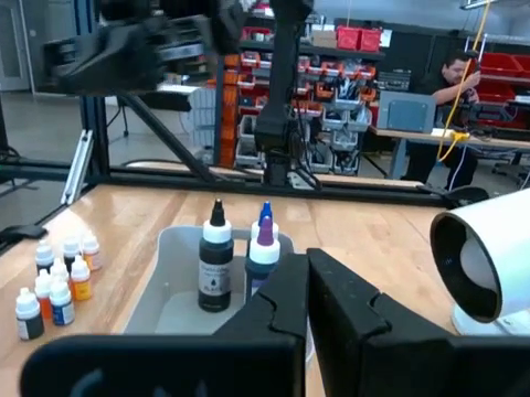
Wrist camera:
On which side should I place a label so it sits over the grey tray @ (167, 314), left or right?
Left.
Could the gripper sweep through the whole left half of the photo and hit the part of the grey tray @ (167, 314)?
Yes.
